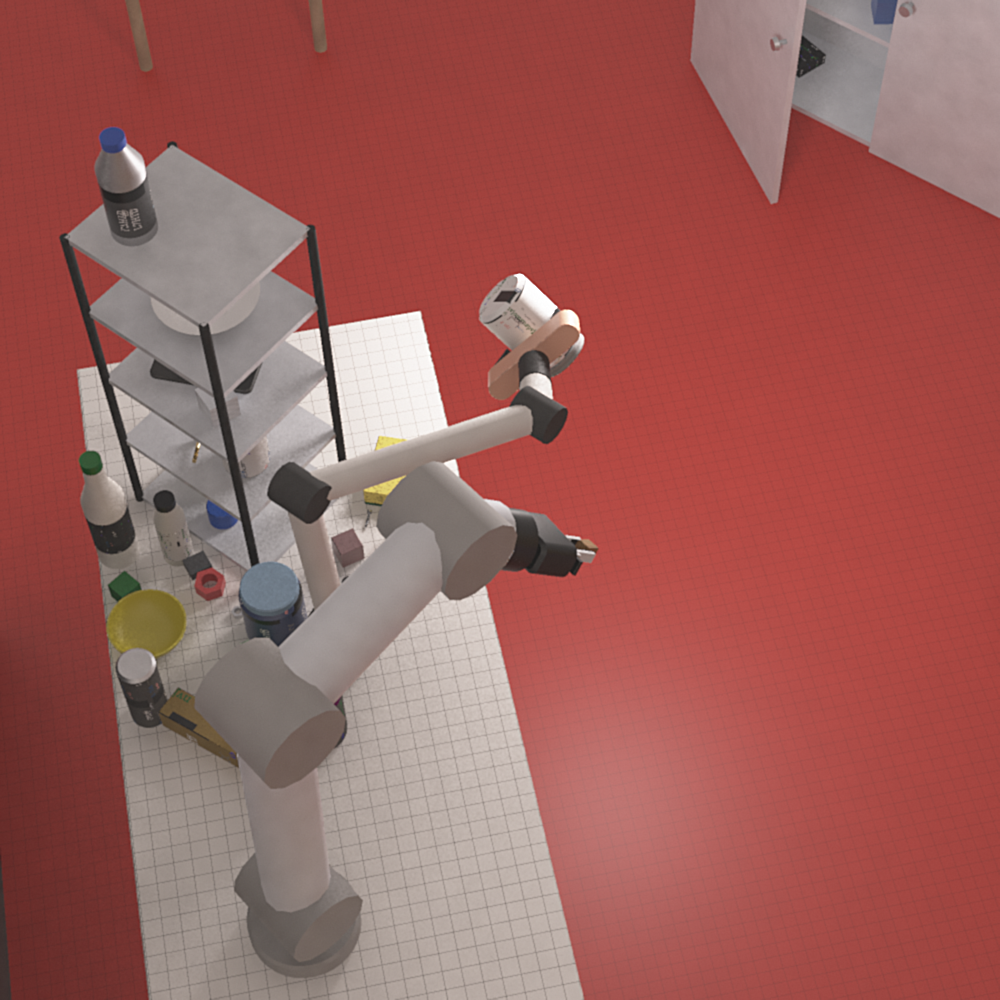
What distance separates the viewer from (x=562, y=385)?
12.935 feet

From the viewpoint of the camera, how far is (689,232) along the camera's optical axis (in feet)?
13.628

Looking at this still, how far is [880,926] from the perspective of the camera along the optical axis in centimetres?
332.2

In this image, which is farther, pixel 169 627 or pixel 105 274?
pixel 105 274

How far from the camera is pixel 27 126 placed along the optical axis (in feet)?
14.262

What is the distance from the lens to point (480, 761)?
9.008 feet

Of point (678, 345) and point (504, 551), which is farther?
point (678, 345)

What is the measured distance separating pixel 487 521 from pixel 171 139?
7.510 feet

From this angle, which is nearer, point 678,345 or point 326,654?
point 326,654

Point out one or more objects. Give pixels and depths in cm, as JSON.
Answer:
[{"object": "can", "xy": [141, 686], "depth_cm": 268.2}, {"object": "bottle", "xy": [171, 528], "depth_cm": 284.4}]

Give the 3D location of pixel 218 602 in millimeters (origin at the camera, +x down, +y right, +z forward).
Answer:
(145, -398, 2890)

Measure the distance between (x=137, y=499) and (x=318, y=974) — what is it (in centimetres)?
78.4

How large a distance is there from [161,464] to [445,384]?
117.9 cm

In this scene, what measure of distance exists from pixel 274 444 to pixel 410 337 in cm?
38.4

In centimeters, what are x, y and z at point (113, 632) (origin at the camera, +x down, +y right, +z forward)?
(18.4, -53.7, 284.4)

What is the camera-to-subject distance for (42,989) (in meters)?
3.284

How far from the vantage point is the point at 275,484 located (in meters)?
2.439

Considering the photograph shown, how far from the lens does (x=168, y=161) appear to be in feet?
8.468
